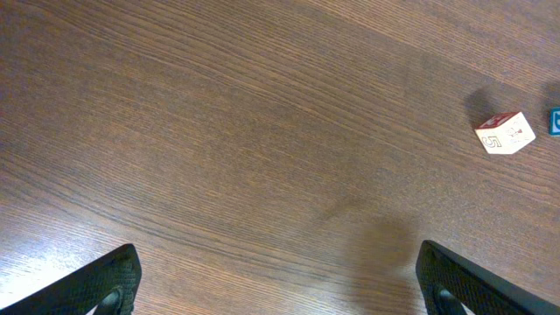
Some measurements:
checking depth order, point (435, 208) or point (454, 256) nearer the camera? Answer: That's point (454, 256).
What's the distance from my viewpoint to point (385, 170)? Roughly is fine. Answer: The camera is 29 centimeters from point (385, 170).
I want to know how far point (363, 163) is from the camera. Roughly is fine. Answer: Its depth is about 29 centimeters.
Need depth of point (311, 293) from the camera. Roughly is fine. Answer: The depth is 29 centimeters.
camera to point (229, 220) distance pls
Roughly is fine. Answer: I'd estimate 28 centimeters.
